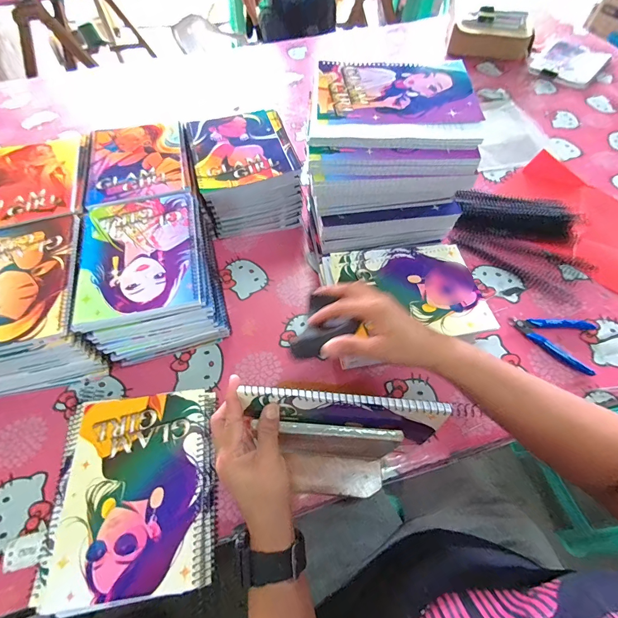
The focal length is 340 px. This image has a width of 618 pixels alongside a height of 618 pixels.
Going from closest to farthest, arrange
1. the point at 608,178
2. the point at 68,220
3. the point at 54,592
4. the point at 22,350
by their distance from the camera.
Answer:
1. the point at 54,592
2. the point at 22,350
3. the point at 68,220
4. the point at 608,178

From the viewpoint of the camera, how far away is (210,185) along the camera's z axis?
20.27 inches

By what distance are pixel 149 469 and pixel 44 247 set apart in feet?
1.092

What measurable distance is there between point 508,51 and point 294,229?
827mm

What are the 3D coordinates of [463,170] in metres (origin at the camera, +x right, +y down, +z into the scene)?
(0.181, -0.163, 0.397)

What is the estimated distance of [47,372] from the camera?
440 millimetres

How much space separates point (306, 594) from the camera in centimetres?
29.1

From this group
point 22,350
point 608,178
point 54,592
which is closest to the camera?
point 54,592

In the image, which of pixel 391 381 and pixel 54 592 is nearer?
pixel 54 592

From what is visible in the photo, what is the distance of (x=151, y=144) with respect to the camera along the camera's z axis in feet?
1.883

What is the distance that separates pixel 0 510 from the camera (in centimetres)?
39.8

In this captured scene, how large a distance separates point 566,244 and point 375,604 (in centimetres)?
61.7

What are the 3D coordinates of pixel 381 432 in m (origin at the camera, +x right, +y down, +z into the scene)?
(0.071, 0.122, 0.328)

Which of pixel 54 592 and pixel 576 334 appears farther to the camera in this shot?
pixel 576 334

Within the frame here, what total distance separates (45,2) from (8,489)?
7.031 ft

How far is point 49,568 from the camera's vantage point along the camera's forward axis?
33.1cm

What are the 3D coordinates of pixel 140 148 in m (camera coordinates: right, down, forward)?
(-0.284, -0.271, 0.569)

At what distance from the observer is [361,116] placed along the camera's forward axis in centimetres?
41.1

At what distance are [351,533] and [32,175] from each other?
71.6cm

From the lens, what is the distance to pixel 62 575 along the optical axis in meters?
0.327

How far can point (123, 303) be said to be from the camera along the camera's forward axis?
410 mm

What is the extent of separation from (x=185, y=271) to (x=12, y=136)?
76.5 centimetres

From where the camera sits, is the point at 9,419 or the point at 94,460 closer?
the point at 94,460
